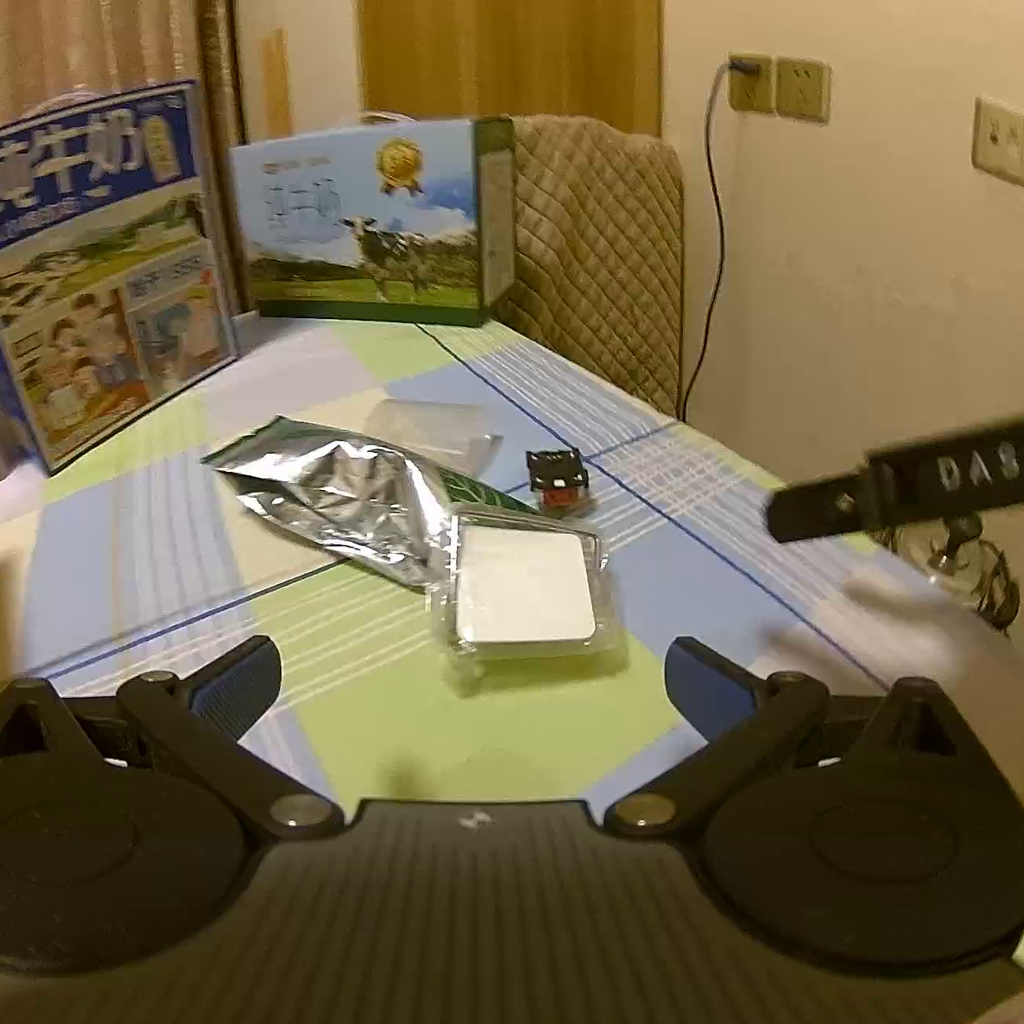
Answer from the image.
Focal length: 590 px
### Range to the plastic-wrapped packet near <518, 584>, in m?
0.240 meters

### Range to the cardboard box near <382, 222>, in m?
0.514 meters

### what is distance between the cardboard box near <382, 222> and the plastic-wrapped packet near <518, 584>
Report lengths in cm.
41.9 centimeters

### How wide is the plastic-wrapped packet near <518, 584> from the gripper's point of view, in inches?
3.0 inches

